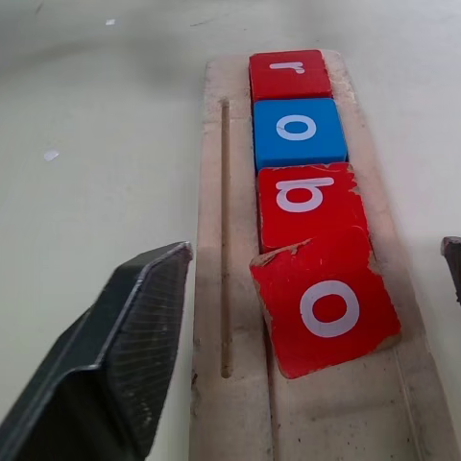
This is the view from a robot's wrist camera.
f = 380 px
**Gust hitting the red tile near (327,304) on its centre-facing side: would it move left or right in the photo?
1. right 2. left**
1

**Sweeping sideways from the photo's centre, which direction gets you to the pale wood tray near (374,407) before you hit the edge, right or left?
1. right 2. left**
1

